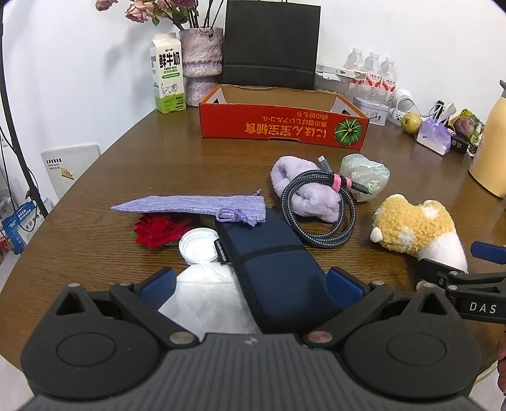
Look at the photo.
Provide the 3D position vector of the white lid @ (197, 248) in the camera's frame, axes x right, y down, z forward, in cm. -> (-4.9, 3.5, 20.7)
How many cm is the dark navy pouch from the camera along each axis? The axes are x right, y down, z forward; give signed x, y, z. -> (2.2, 5.4, 16.0)
